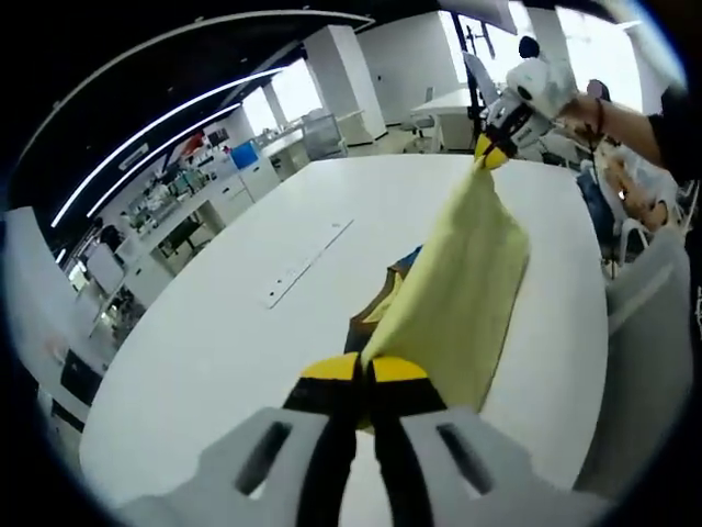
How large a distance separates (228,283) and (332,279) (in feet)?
1.045

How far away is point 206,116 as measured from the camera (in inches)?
186.24

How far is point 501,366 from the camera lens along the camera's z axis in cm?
22.6

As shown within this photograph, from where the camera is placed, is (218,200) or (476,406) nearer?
(476,406)

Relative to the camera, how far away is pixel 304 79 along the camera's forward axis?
4.387 m

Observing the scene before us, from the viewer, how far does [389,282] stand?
15.05 inches

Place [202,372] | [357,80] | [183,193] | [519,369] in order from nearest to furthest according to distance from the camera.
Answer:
[519,369] → [202,372] → [357,80] → [183,193]

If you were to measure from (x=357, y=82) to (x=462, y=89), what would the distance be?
2030mm

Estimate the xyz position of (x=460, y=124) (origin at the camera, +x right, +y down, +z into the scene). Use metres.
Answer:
(1.176, -1.581, 2.241)

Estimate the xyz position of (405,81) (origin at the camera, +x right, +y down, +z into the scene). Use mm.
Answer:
(934, -3715, 3796)

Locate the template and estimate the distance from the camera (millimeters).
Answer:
[308,261], 504 millimeters

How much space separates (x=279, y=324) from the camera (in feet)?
1.283

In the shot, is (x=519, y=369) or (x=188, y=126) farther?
(x=188, y=126)

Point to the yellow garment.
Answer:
[455,290]

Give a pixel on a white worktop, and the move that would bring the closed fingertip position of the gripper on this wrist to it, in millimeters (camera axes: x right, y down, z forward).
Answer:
(219, 340), offset (-293, 123, 274)

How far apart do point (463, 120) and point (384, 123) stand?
9.778 feet

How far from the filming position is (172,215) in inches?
82.09

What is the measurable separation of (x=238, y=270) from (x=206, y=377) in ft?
1.028

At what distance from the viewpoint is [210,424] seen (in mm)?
255

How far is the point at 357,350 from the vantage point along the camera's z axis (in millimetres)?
305
